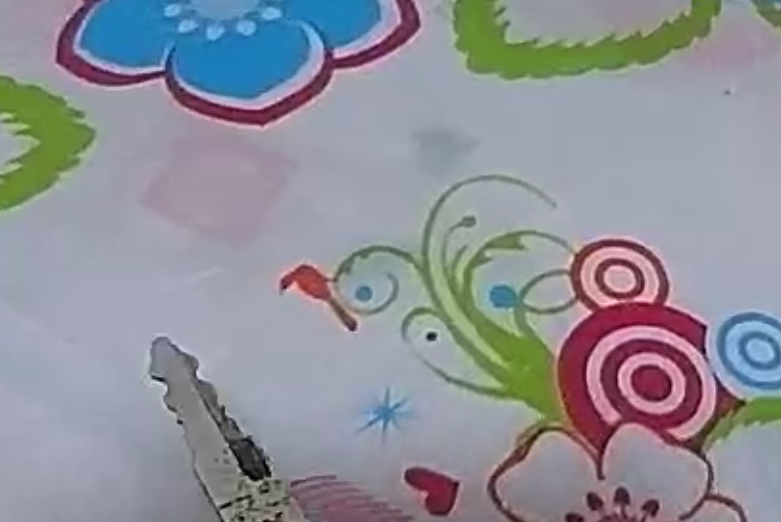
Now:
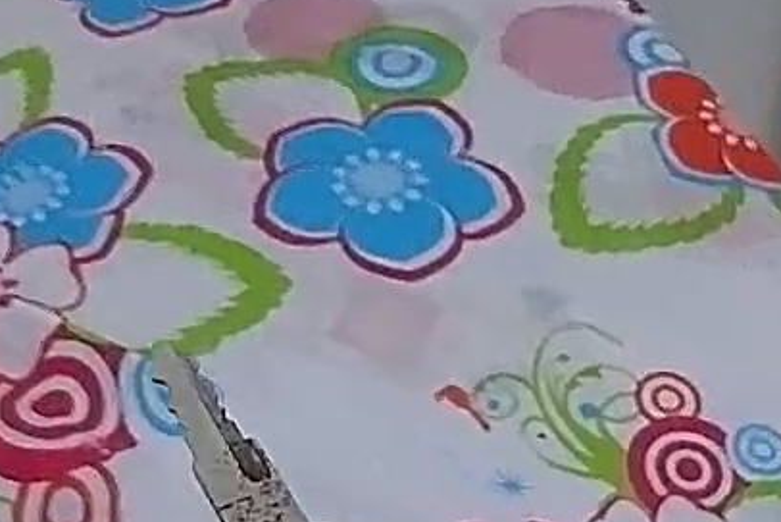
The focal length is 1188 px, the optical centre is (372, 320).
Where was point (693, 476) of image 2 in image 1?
[658, 394]
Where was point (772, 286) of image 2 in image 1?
[764, 119]
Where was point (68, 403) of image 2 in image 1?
out of view
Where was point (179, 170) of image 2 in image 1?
out of view
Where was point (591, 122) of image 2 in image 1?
out of view
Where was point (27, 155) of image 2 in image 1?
out of view
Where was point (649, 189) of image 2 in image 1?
out of view
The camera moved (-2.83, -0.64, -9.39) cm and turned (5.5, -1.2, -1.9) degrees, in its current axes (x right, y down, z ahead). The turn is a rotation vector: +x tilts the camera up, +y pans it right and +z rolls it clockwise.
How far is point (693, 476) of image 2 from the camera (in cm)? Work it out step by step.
In image 1: (658, 394)
Lens distortion: too large to triangulate
Depth ≈ 28.3 cm
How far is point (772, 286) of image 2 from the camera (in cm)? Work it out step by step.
In image 1: (764, 119)
Lens distortion: too large to triangulate
Depth ≈ 32.9 cm
